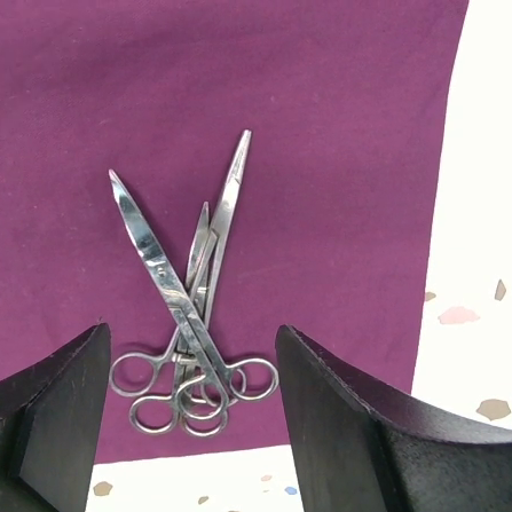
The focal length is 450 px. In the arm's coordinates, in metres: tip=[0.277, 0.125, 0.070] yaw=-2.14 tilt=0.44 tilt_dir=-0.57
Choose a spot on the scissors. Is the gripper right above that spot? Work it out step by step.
Scissors: at (194, 354)
Where the gripper would land: (194, 266)
Offset right in the picture ~ 0.000 m
Offset up in the picture ~ -0.050 m
Picture right, in the arm's axes = (cos(yaw), sin(yaw)) = (cos(-2.14), sin(-2.14)) = (-0.539, -0.842)
Picture up, in the arm's axes = (-sin(yaw), cos(yaw)) = (0.842, -0.539)
Move = offset right * picture right + offset up * picture up = 0.000 * (-0.539, -0.842) + (-0.050) * (0.842, -0.539) = (-0.042, 0.027) m
Goal = tip + move = (0.277, 0.125) + (-0.042, 0.027) = (0.235, 0.152) m
Distance to move = sqrt((-0.042)**2 + 0.027**2) = 0.050 m
Lined up (within 0.02 m)? 0.050 >= 0.02, so no
